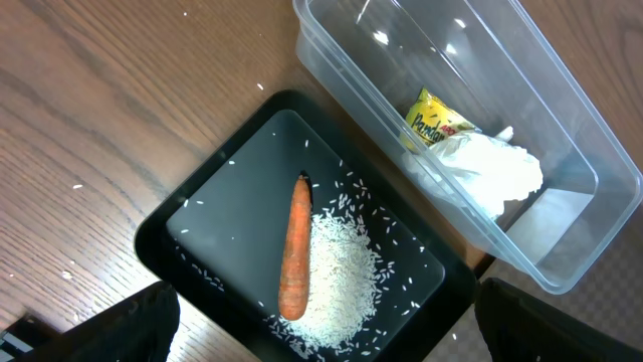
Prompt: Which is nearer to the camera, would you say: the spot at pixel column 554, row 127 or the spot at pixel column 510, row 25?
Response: spot at pixel column 510, row 25

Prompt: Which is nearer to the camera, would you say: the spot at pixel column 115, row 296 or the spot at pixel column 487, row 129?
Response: spot at pixel column 115, row 296

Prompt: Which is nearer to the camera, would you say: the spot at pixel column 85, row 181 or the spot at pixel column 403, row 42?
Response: spot at pixel column 85, row 181

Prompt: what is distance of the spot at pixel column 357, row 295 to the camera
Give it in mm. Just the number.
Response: 330

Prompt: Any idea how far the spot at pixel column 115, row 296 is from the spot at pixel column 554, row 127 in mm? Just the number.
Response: 427

